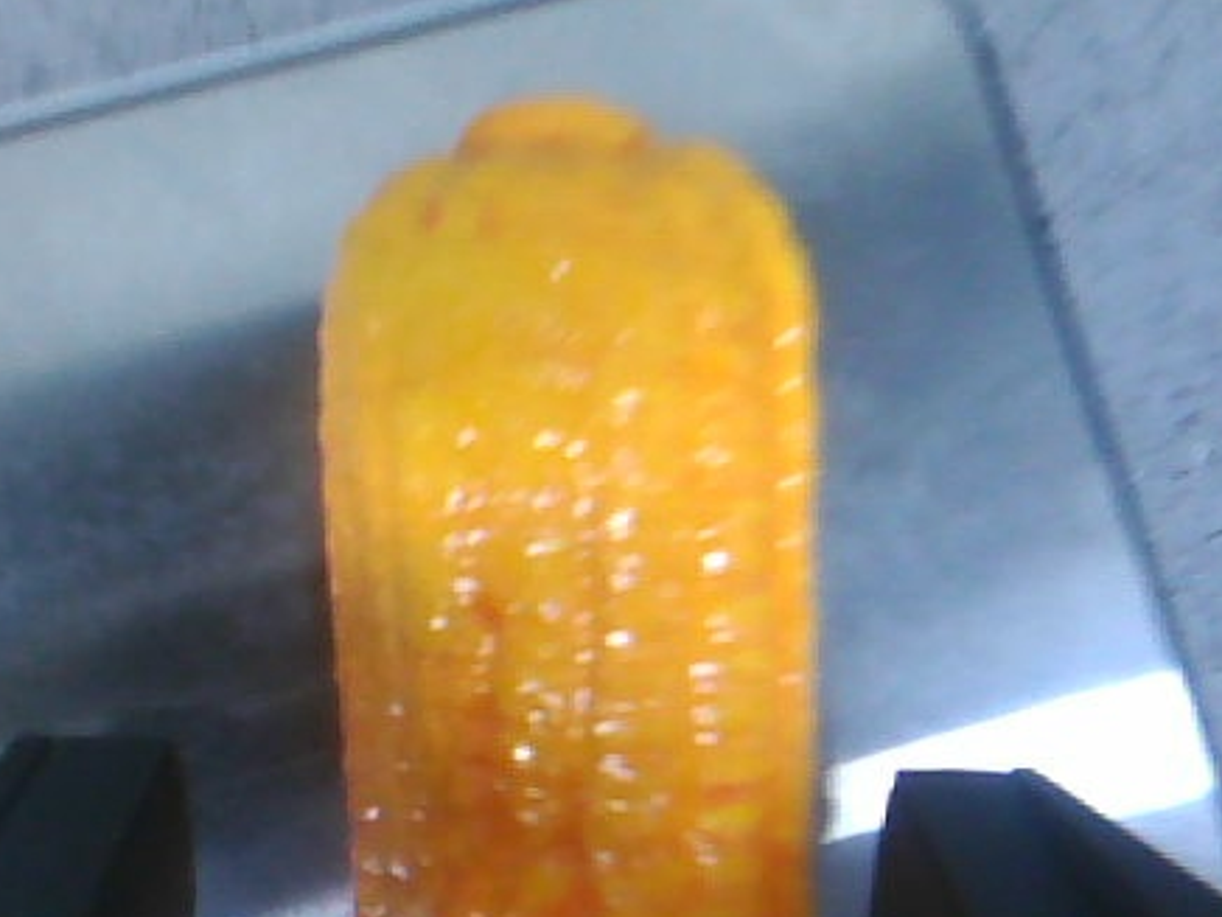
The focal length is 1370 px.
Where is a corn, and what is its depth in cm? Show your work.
Location: (567, 332)
Opposite edges: (340, 685), (808, 685)
Apparent size = 808 − 340 = 468 px
Real size ≈ 4.2 cm
Distance = focal length × real size / apparent size = 1370 × 4.2 / 468 = 12.3 cm
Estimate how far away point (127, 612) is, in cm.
16.6
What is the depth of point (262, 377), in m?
0.166
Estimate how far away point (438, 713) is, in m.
0.116
